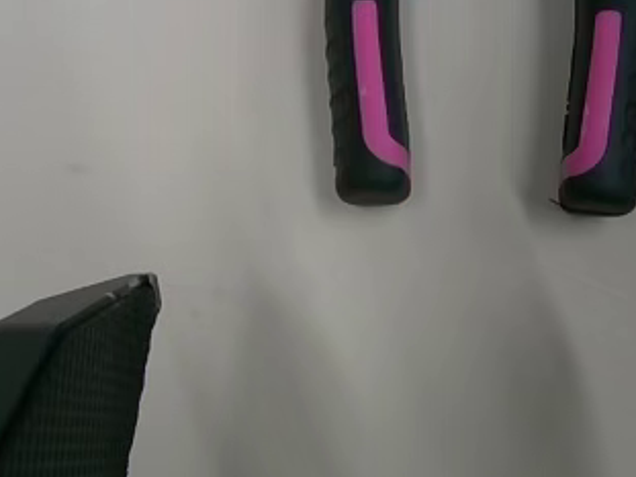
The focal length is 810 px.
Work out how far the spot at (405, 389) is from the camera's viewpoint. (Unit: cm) 13.4
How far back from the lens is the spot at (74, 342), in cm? 7.6
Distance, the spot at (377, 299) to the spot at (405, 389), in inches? 0.6
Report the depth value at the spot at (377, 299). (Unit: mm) 137
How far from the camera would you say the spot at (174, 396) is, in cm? 13.7
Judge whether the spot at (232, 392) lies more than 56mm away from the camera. yes
